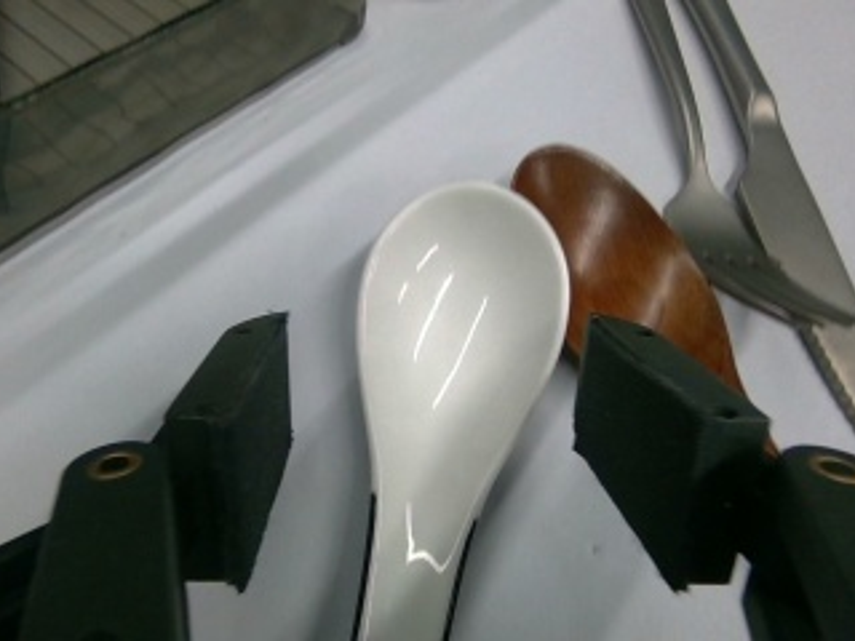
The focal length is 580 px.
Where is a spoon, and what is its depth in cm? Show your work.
Position in the image: (466, 287)
Edge pixels: (461, 568), (464, 186)
Size in the image = sqrt((464 - 461)^2 + (568 - 186)^2) = 382 px
Real size ≈ 7.5 cm
Distance from the camera = focal length * real size / size in the image = 580 * 7.5 / 382 = 11.4 cm
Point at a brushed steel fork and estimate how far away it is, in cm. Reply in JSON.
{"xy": [741, 268], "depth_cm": 14.8}
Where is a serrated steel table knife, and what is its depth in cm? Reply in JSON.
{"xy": [776, 196], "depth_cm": 16.2}
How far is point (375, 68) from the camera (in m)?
0.18
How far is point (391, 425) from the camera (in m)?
0.12
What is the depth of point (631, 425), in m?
0.08
